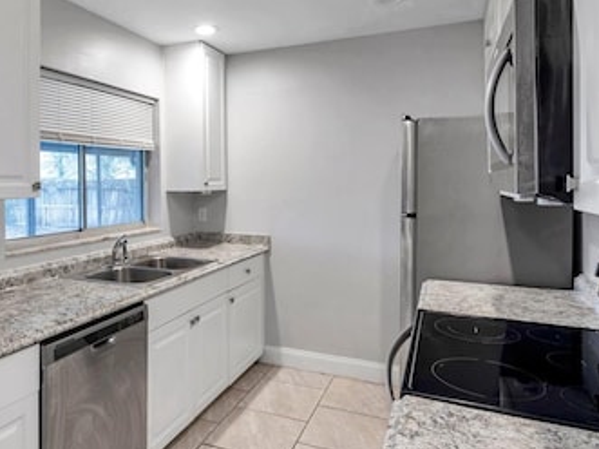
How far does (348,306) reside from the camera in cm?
355

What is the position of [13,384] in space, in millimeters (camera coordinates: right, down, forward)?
(-892, 496, 1388)

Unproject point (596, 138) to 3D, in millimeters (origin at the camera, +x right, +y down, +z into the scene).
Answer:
(466, -146, 854)

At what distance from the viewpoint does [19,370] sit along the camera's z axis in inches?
55.3

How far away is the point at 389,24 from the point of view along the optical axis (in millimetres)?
3130

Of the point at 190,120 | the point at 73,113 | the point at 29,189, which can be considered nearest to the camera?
the point at 29,189

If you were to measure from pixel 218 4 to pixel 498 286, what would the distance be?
2048mm

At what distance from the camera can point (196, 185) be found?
10.9 ft

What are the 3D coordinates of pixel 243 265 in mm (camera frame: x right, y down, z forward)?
(-408, 264, 3234)

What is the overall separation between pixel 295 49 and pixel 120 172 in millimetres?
1592

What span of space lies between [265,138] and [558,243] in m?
2.01

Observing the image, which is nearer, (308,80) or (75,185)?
(75,185)

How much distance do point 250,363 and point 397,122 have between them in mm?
1955

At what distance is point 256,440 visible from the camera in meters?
2.64

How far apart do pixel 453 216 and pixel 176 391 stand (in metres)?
1.67

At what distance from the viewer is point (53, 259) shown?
2.30 meters

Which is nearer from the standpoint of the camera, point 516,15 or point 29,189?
point 516,15

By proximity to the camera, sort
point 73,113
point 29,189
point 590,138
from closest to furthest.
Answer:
point 590,138
point 29,189
point 73,113

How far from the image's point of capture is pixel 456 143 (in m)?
2.58

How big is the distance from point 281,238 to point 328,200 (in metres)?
0.46

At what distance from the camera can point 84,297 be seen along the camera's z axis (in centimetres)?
191

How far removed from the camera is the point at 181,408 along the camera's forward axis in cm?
250
